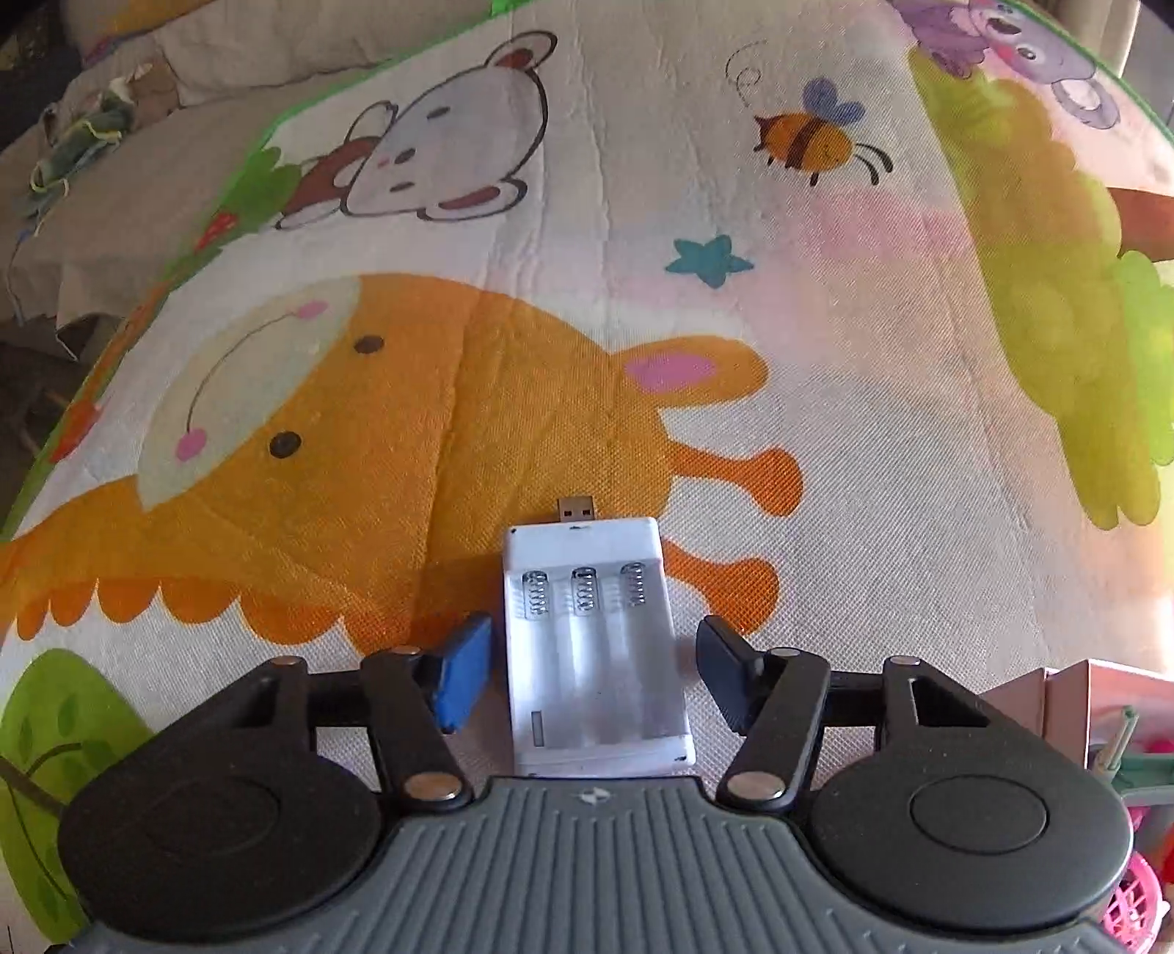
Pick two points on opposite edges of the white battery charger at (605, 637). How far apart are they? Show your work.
Actual size ~ 4.8 cm
Opposite edges: (505, 645), (674, 633)
Size in the image = sqrt((674 - 505)**2 + (645 - 633)**2) = 169 px
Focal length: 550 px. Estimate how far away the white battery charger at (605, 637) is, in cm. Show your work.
Distance from the camera = focal length * actual size / size in the image = 550 * 4.8 / 169 = 15.6 cm
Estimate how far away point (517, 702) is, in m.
0.139
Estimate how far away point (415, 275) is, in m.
0.263
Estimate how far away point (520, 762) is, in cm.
12.9
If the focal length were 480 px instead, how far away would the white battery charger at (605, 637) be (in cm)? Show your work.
Distance from the camera = focal length * actual size / size in the image = 480 * 4.8 / 169 = 13.6 cm
